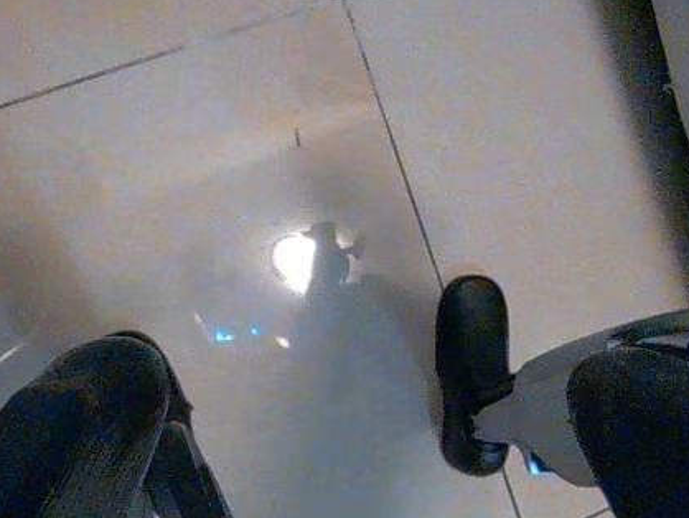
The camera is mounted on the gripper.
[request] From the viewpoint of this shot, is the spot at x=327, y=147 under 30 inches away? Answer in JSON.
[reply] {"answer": true}
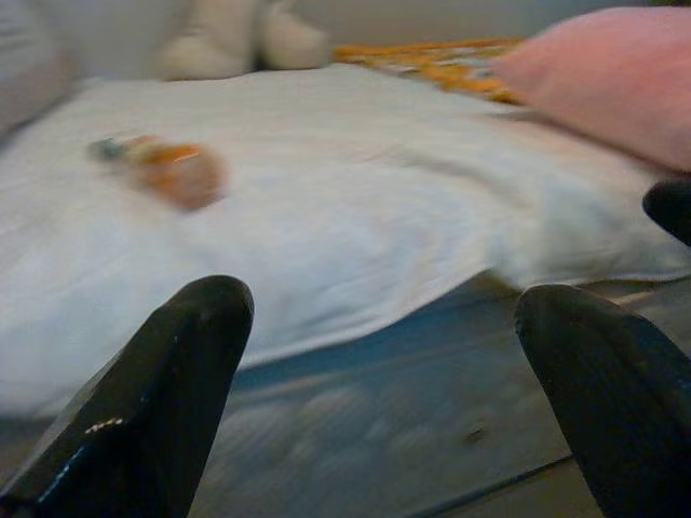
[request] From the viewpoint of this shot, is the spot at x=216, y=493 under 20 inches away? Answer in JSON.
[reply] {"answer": true}
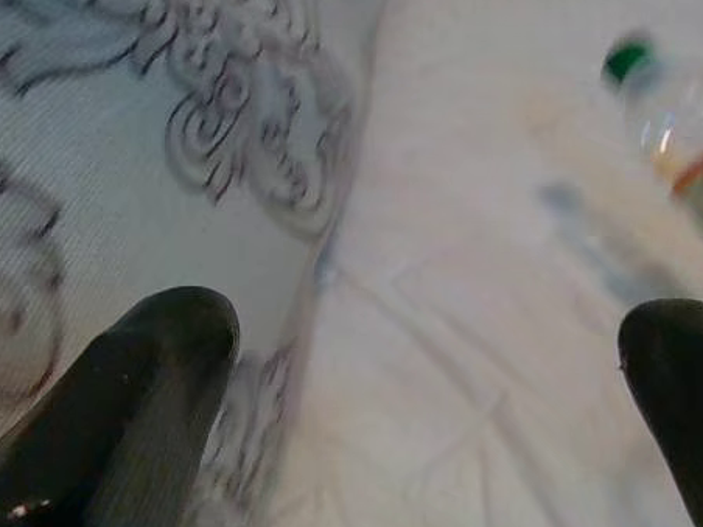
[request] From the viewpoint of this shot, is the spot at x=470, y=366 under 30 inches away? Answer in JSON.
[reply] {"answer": true}
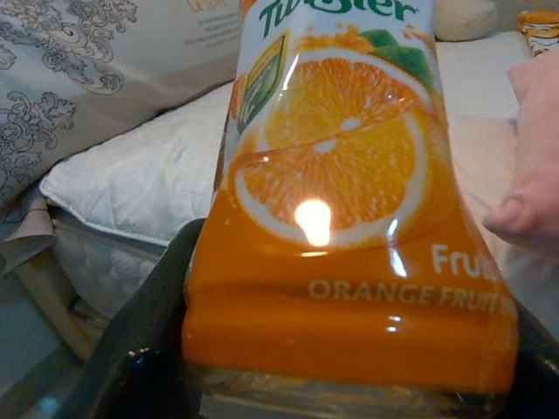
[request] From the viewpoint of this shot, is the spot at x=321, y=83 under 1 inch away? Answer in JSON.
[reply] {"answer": false}
